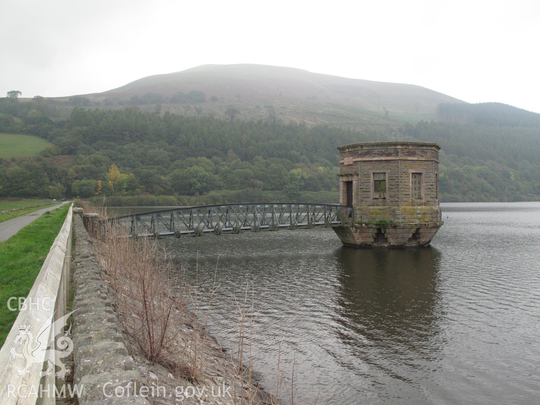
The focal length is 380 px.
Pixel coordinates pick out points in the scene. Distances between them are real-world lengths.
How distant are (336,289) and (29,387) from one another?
13451 mm

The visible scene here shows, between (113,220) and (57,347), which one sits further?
(113,220)

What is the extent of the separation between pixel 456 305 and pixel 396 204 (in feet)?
40.1

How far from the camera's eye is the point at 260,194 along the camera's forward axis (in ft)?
262

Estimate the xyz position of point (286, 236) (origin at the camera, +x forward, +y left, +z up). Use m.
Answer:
(34.50, -1.46, -3.04)

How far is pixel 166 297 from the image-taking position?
1078 centimetres

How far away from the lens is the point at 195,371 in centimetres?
622

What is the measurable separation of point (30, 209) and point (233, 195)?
147 ft

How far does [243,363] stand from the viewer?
870cm

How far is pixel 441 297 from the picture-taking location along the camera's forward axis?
13922 millimetres

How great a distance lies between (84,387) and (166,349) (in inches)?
130

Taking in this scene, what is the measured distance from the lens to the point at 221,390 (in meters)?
6.61

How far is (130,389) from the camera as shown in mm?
3523

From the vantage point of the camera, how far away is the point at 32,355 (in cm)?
275

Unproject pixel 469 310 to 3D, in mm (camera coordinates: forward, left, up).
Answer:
(12445, -6493, -3533)

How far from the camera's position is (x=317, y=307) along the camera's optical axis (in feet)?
41.9

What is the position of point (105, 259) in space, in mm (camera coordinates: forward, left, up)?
(12961, 5588, -1933)

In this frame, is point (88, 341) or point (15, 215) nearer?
point (88, 341)

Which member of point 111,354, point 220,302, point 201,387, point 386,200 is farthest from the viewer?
point 386,200

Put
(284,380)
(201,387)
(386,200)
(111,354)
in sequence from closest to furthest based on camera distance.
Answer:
(111,354), (201,387), (284,380), (386,200)

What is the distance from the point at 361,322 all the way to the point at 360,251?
13540 mm

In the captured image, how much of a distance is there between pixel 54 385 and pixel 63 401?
0.72 m

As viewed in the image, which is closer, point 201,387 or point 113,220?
point 201,387
